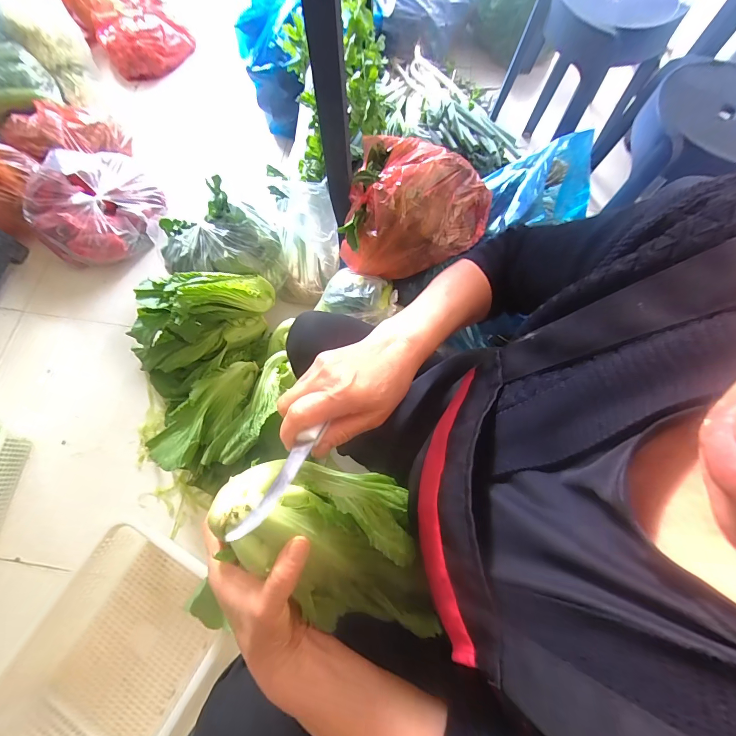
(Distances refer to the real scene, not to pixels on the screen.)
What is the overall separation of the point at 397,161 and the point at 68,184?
2.812 ft

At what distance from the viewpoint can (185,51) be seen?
47.57 inches

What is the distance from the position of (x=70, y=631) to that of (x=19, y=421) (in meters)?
0.510

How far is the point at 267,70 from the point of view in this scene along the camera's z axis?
0.983 meters

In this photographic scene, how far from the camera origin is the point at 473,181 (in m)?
0.694

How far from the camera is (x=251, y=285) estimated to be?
80.5cm

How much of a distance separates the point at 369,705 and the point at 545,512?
21.5 centimetres

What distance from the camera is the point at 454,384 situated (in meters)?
0.461

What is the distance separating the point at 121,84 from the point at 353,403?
5.789 feet

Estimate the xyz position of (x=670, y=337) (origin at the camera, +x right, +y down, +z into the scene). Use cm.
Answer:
(16.9, -1.7, 19.1)

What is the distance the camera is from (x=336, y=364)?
0.926 ft

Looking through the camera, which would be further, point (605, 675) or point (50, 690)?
point (50, 690)

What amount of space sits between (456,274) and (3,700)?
1088 millimetres

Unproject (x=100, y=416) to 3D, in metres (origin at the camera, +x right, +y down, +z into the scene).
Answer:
(-0.683, 0.125, 0.875)

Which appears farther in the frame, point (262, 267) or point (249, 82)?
point (249, 82)

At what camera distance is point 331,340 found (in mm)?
483

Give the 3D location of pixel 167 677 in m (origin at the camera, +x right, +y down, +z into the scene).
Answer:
(-0.420, 0.648, 0.717)

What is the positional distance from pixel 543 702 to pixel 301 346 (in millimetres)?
408

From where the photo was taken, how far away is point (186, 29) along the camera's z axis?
1.165 m

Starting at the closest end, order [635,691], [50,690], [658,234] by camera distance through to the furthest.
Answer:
1. [635,691]
2. [658,234]
3. [50,690]

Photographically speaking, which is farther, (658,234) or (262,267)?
(262,267)

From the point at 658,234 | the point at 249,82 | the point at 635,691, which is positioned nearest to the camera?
the point at 635,691

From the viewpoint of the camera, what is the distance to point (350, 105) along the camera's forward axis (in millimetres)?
704
